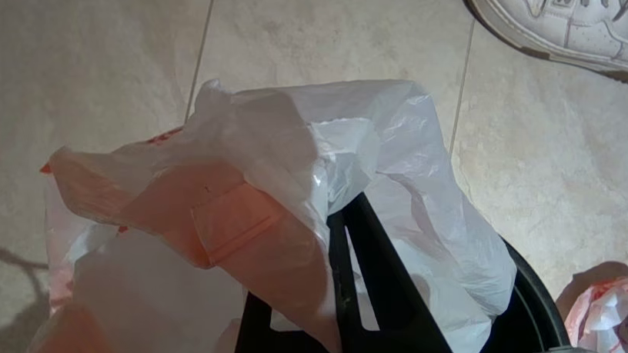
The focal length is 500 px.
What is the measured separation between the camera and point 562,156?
2.040 ft

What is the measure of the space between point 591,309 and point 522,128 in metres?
0.215

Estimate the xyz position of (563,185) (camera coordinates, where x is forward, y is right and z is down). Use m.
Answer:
(0.619, 0.293, 0.012)

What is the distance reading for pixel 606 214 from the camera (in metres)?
0.629

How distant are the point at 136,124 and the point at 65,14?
14.0 cm

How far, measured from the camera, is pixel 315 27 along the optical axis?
57.1 centimetres

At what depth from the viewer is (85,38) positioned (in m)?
0.523

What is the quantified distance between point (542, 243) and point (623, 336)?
124 mm

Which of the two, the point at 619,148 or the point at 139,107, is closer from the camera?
the point at 139,107

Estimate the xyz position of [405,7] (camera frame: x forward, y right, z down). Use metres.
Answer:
(0.595, 0.102, -0.194)

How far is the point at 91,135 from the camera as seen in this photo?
20.42 inches

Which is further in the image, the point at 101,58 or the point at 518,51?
the point at 518,51

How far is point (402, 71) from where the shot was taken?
0.587 m

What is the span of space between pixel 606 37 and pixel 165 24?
482mm

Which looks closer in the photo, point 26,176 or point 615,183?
point 26,176

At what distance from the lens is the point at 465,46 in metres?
0.606

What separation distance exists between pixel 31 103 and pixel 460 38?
485mm

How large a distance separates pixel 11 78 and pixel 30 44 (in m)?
0.042

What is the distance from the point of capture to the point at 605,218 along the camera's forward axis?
2.062ft

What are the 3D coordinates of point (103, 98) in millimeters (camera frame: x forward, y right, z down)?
(523, -227, -85)

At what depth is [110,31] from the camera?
1.733 feet
